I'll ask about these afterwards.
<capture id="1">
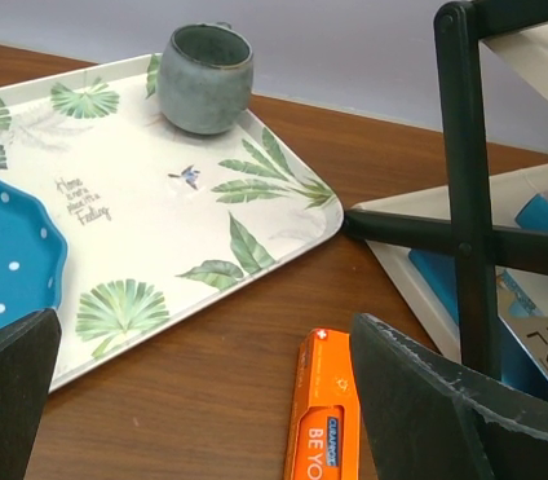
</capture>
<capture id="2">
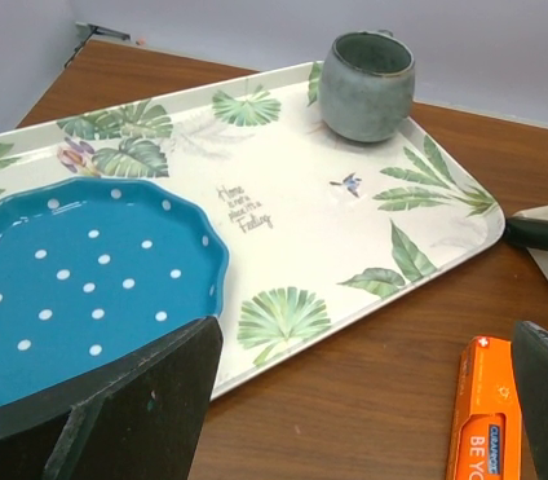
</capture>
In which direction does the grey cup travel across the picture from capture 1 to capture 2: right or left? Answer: right
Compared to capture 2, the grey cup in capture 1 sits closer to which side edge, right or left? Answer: left
